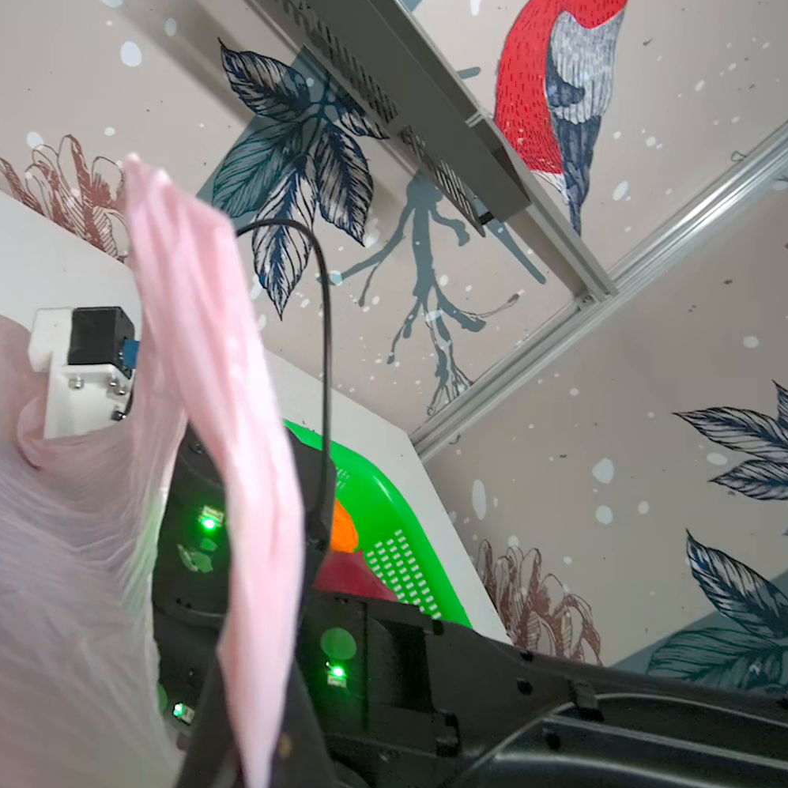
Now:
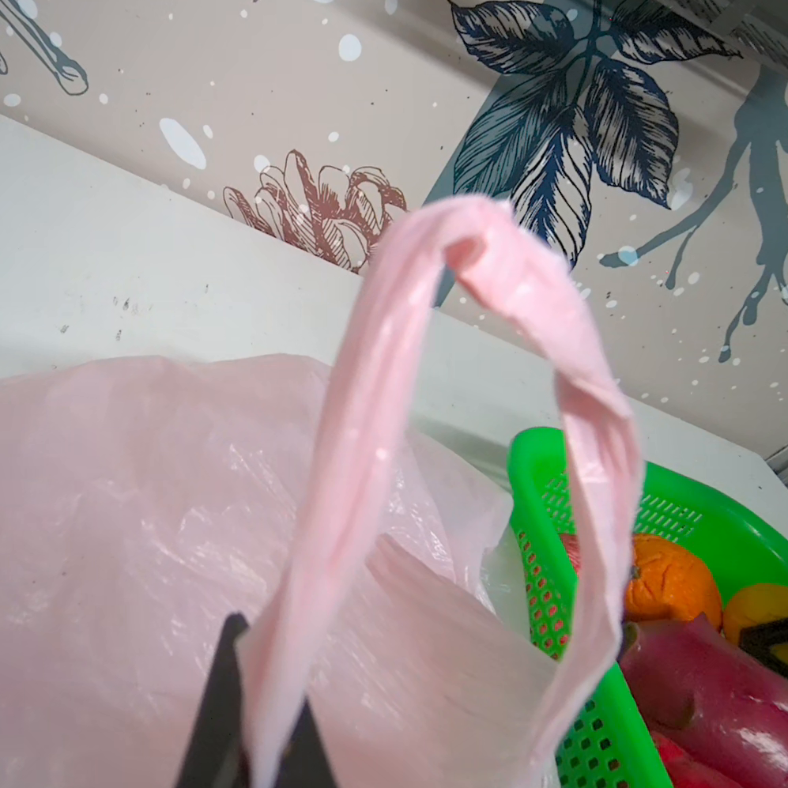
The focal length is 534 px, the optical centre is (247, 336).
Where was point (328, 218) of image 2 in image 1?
[98, 206]
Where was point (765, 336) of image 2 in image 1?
[414, 347]
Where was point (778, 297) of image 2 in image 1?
[423, 320]
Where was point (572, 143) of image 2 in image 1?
[303, 183]
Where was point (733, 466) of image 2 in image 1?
[388, 440]
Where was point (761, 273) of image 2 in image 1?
[415, 302]
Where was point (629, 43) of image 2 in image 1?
[346, 116]
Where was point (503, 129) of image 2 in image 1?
[254, 159]
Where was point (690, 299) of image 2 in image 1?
[372, 315]
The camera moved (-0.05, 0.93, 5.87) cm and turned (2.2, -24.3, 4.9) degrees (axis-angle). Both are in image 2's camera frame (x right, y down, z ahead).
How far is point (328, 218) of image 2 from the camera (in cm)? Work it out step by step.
Match in image 1: (98, 206)
Lens distortion: small, but non-square pixels can throw off triangulation
Depth ~ 63.7 cm
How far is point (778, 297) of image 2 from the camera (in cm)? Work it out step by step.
Match in image 1: (423, 320)
Lens distortion: small
With the camera's turn undone = (423, 320) rotated by (-2.2, 24.3, -4.9) degrees = (734, 308)
Shift in x = 734 - 778 = -44 px
Pixels from centre = 734 - 247 = 487 px
Depth = (focal length * move right - pixels from centre * move ahead) / shift = (534 * (-0.05) - 487 * 5.87) / (-44) = (-26.7 - 2858.69) / (-44) = -2885.39 / (-44) = 65.6 cm
